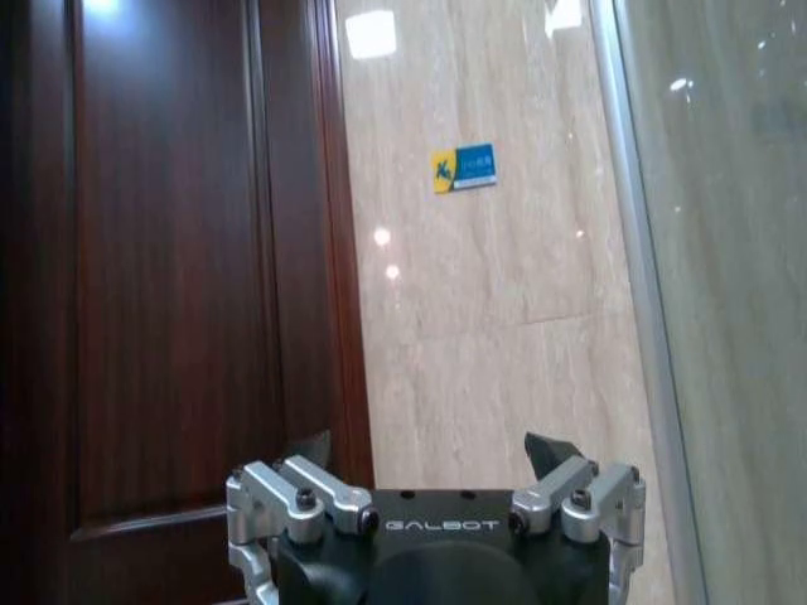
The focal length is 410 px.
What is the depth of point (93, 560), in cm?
81.3
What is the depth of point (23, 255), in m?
0.880
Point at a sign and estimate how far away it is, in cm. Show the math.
Position in the image: (467, 167)
Opposite edges: (432, 173), (495, 163)
Size in pixels = √((495 - 432)² + (173 - 163)²) = 64 px
Real size ≈ 12.4 cm
Depth = focal length · real size / size in pixels = 410 · 12.4 / 64 = 79.4 cm
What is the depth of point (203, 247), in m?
0.885
